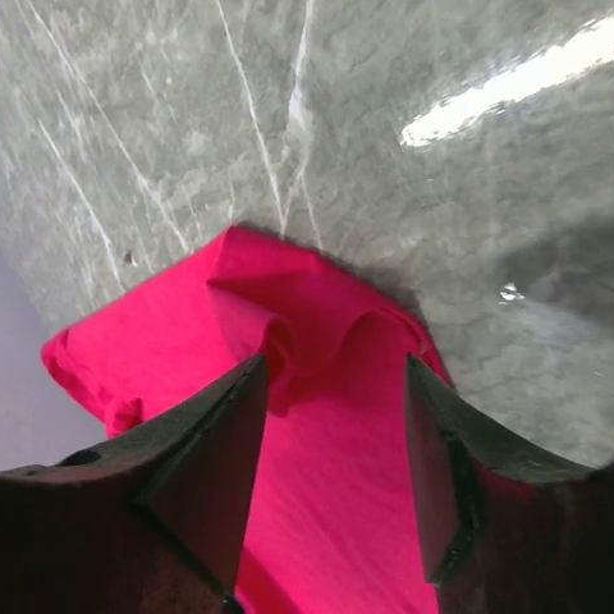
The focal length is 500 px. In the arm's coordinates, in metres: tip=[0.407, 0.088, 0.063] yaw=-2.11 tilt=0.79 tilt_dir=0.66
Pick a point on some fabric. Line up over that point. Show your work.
Fabric: pixel (331, 543)
Going straight down, the gripper lands at: (431, 299)
Gap right in the picture ≈ -0.061 m
Gap up in the picture ≈ -0.230 m
Picture right, in the arm's axes = (cos(yaw), sin(yaw)) = (cos(-2.11), sin(-2.11)) = (-0.513, -0.858)
Picture up, in the arm's axes = (-sin(yaw), cos(yaw)) = (0.858, -0.513)
Move = gap right × picture right + gap up × picture up = -0.061 × (-0.513, -0.858) + (-0.230) × (0.858, -0.513) = (-0.166, 0.170) m
New position = tip + move = (0.407, 0.088) + (-0.166, 0.170) = (0.241, 0.258) m
Distance to move = √((-0.166)² + 0.170²) = 0.238 m
Lined up already (within 0.02 m)? 0.238 ≥ 0.02, so no
